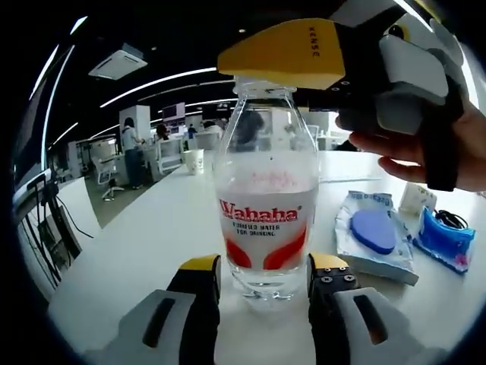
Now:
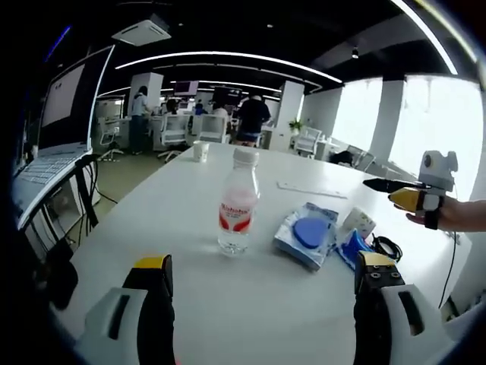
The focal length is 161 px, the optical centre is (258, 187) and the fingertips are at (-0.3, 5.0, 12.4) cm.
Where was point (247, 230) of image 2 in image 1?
[297, 258]
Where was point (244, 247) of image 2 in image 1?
[292, 291]
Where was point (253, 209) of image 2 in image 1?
[311, 205]
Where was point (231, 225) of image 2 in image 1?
[256, 258]
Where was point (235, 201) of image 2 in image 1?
[257, 196]
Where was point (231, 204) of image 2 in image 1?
[251, 203]
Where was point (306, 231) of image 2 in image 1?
[372, 230]
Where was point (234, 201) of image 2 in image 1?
[255, 195]
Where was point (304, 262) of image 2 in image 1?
[392, 278]
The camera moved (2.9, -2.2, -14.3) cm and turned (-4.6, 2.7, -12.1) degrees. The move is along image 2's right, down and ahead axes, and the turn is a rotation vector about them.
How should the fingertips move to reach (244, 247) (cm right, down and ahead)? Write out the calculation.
In image 1: (292, 291)
Lens distortion: too large to triangulate
Depth by eye ≈ 25.6 cm
Right of the camera ≈ -2.3 cm
Down from the camera ≈ 10.0 cm
Offset = (right, down, depth) − fingertips = (-2.3, 10.0, 25.6) − (-0.3, 5.0, 12.4) = (-2.0, 5.0, 13.2) cm
Between the fingers? no
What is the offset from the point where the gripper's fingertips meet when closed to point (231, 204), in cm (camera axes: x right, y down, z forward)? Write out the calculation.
In image 1: (251, 203)
Lens distortion: small
Corrected for the turn = (251, 203) rotated by (4.6, -2.7, 12.1) degrees = (242, 188)
Parallax in y = 188 − 204 = -16 px
Pixels from centre = 188 − 187 = 1 px
Depth = (focal length × move down − pixels from centre × move ahead) ÷ parallax = (161 × (-2.2) − 1 × (-14.3)) ÷ (-16) = (-354.2 − (-14.3)) ÷ (-16) = -339.9 ÷ (-16) = 21.2 cm
Right of the camera = (x − centre x) × depth ÷ focal length = (231 − 258) × 21.2 ÷ 161 = -3.6 cm
Down from the camera = (y − centre y) × depth ÷ focal length = (204 − 187) × 21.2 ÷ 161 = 2.2 cm
Offset = (right, down, depth) − fingertips = (-3.6, 2.2, 21.2) − (-0.3, 5.0, 12.4) = (-3.3, -2.8, 8.8) cm
Between the fingers? no
